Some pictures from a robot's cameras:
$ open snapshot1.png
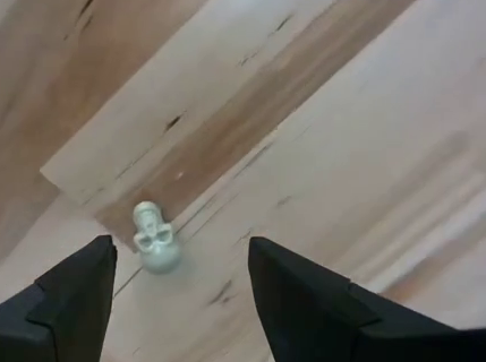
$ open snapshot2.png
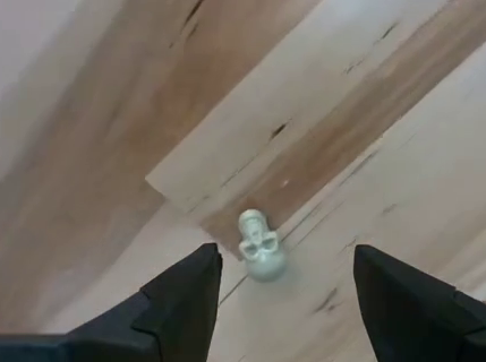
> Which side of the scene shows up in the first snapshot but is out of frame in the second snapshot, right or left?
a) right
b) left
a
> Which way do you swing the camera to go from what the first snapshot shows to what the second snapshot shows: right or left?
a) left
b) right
a
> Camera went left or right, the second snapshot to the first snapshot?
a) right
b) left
a
